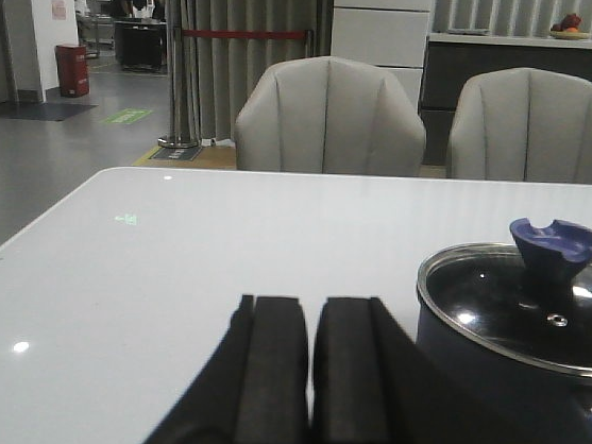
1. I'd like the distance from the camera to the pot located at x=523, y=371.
About 29.5cm.
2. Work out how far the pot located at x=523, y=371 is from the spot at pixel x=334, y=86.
Best guess: 116.5cm.
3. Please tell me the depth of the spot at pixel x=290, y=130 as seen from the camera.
The camera is 135.5cm from the spot at pixel x=290, y=130.
